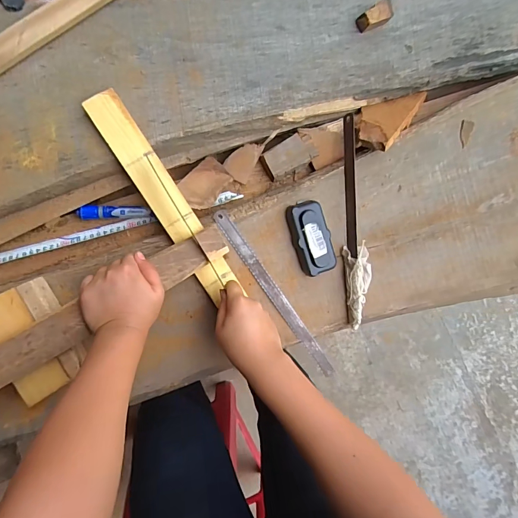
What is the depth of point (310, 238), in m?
0.504
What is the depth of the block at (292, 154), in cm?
53.9
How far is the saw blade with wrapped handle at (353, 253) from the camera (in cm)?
52.6
